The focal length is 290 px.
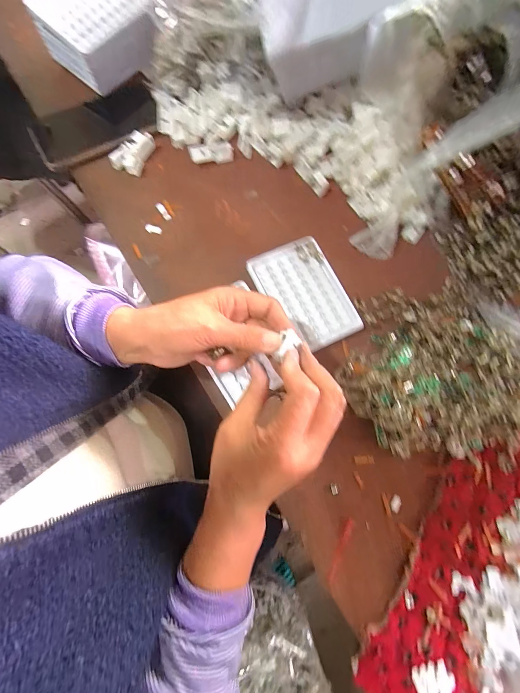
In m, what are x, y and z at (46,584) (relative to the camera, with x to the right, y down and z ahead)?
(-0.126, 0.140, 0.171)

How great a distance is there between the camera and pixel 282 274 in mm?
362

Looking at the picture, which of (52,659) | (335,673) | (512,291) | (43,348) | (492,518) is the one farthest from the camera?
(335,673)

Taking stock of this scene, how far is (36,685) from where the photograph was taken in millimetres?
144

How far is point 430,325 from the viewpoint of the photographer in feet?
1.14

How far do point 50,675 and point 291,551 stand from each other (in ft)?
3.14

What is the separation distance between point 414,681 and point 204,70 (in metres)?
0.74

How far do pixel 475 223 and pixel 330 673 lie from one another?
30.58 inches

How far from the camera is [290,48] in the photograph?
0.34 metres

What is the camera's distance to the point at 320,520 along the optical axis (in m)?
0.32

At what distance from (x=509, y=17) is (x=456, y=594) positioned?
53.8cm

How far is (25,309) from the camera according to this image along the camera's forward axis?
25.1 centimetres

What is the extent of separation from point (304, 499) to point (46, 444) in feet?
0.83

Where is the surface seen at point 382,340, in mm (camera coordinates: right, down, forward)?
(150, -8, 356)

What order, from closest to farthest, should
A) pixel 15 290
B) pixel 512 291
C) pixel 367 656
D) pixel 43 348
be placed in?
pixel 43 348 < pixel 15 290 < pixel 367 656 < pixel 512 291

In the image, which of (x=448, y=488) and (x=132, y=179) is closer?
(x=448, y=488)

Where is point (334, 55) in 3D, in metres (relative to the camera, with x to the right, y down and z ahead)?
(0.092, -0.361, 0.362)

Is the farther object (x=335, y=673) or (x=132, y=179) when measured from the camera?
(x=335, y=673)

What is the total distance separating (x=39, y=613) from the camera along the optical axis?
165 mm

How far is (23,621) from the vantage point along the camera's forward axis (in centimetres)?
15.8

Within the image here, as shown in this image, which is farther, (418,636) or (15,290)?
(418,636)

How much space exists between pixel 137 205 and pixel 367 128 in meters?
0.32

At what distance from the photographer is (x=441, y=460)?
33.6 centimetres
